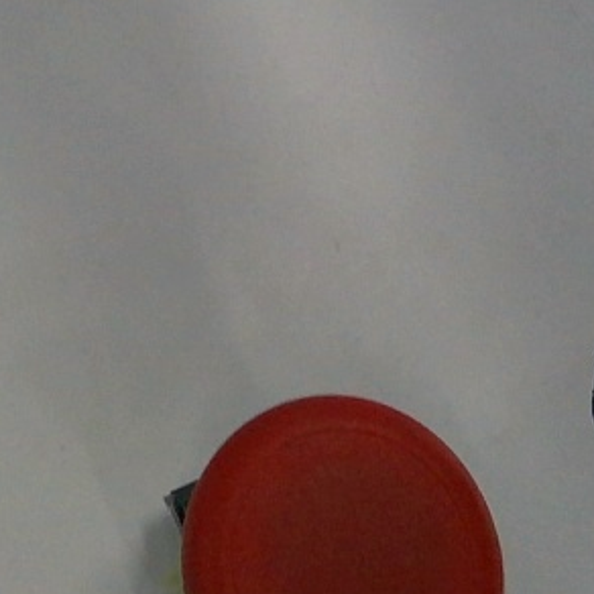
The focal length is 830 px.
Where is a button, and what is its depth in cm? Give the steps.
Location: (340, 536)
Opposite edges: (182, 529), (495, 529)
Size in pixels = 495 − 182 = 313 px
Physical size ≈ 3.7 cm
Depth = focal length × physical size ÷ size in pixels = 830 × 3.7 ÷ 313 = 9.8 cm
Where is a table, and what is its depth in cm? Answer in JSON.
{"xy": [177, 55], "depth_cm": 21.0}
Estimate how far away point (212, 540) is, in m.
0.092
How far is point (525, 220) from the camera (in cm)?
19.3
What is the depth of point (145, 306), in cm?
17.9
